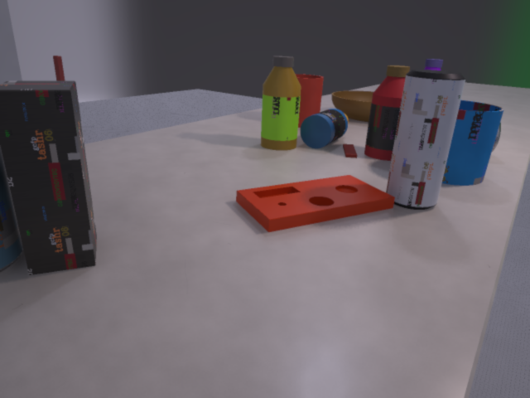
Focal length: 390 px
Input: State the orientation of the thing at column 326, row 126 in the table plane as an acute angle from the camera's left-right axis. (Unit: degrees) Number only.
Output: 60
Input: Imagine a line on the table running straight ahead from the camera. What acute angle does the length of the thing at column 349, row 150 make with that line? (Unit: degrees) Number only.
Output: 6
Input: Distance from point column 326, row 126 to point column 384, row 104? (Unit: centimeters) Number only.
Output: 9
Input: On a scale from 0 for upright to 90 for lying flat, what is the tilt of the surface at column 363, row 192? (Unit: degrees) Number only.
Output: 90
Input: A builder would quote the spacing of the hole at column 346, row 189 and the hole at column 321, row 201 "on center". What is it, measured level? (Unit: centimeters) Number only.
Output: 5
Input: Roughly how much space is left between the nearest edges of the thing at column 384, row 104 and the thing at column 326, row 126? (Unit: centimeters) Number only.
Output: 4
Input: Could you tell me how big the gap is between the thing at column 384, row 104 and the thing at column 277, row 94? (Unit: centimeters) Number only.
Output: 10
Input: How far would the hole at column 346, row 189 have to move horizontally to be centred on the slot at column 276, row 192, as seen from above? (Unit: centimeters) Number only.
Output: 8
